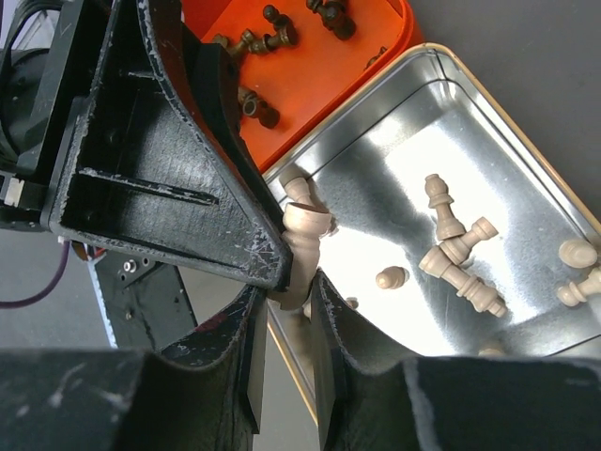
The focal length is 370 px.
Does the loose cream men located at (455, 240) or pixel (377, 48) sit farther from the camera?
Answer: pixel (377, 48)
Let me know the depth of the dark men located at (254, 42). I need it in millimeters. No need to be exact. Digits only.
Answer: 306
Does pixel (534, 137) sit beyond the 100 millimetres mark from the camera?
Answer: Yes
